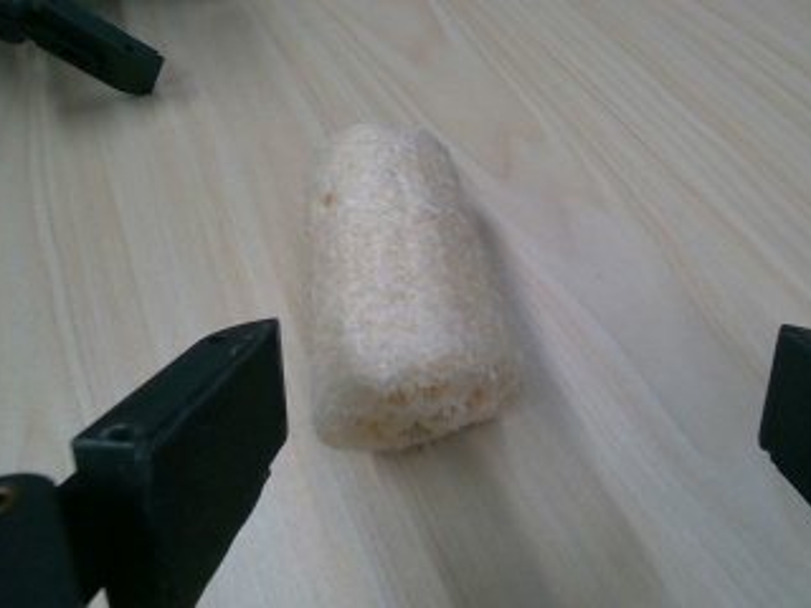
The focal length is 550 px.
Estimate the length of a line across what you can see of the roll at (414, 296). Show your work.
True span ≈ 8.5 cm
Edges: (414, 130), (414, 447)
Span in pixels = 447 − 130 = 317 px
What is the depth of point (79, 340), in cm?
17.4
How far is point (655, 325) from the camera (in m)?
0.166
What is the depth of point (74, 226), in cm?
20.0
